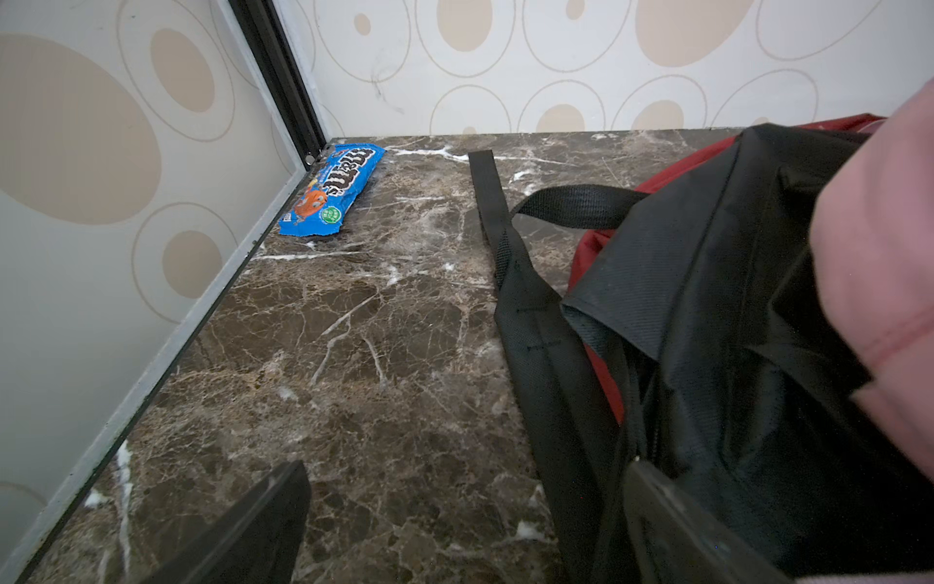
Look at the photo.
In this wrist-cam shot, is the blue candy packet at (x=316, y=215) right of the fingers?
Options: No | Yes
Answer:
No
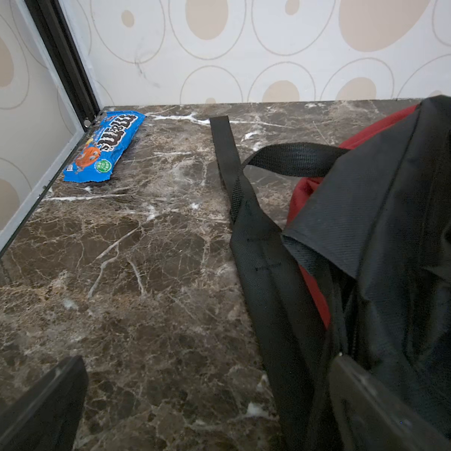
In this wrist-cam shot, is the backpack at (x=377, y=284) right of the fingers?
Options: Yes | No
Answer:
Yes
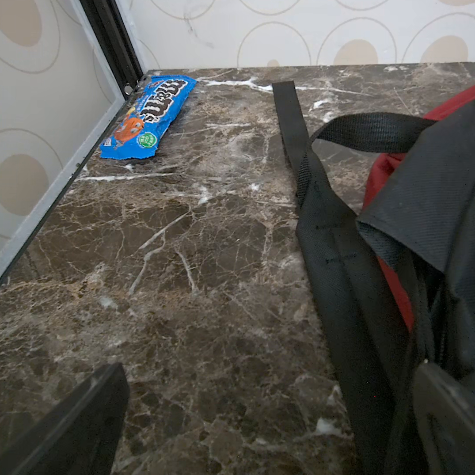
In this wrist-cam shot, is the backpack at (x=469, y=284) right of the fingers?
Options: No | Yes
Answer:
Yes
